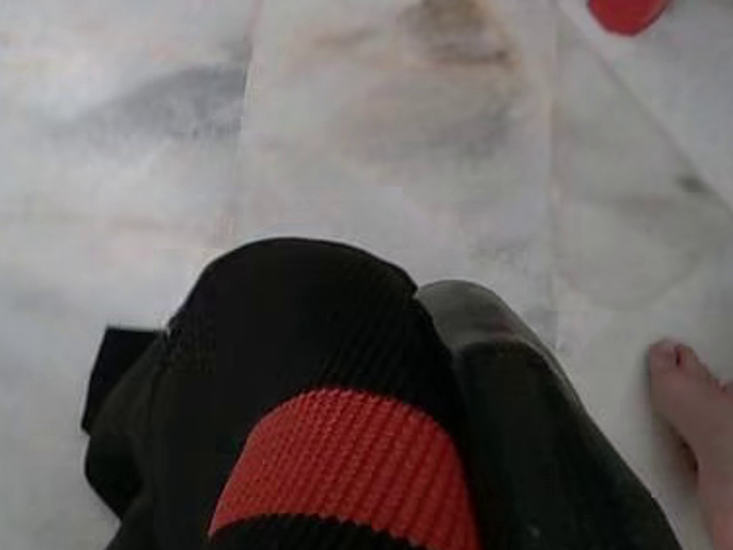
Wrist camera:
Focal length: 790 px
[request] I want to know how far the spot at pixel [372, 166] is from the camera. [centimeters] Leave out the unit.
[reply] 77.4
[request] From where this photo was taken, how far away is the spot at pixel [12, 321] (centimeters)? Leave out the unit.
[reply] 65.6
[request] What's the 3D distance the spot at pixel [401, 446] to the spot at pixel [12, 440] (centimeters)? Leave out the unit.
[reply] 65.1
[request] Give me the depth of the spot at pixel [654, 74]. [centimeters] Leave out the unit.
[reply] 88.6
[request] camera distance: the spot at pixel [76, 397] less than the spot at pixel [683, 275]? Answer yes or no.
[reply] yes
